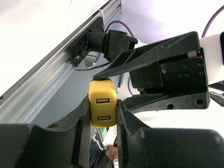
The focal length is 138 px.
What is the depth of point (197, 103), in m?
0.160
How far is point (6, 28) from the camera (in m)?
0.217
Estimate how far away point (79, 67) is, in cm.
44.3
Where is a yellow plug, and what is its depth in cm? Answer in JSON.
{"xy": [102, 114], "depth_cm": 9.8}
